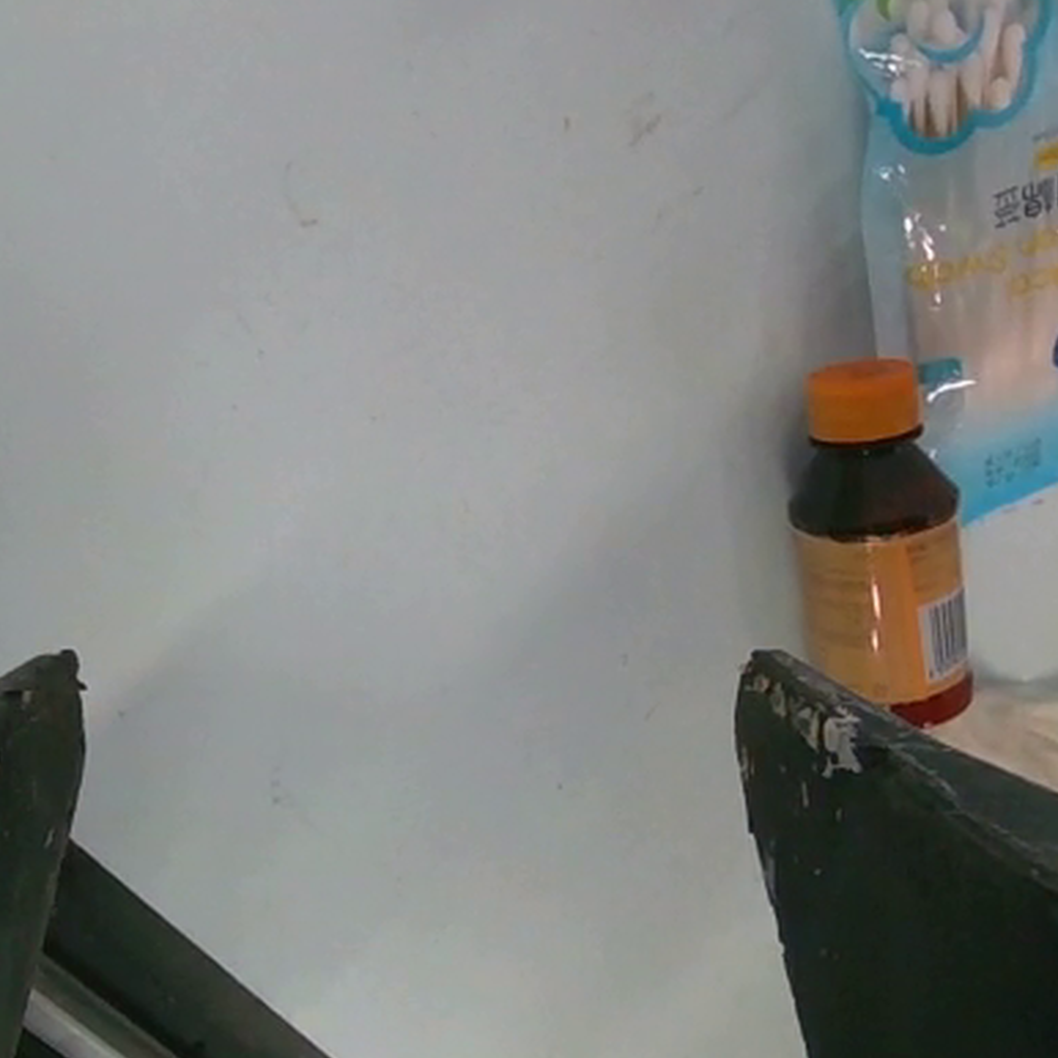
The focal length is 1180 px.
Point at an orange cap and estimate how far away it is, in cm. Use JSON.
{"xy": [864, 401], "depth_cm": 30.7}
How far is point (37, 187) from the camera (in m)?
0.273
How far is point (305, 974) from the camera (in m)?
0.340
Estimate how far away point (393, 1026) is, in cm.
35.2
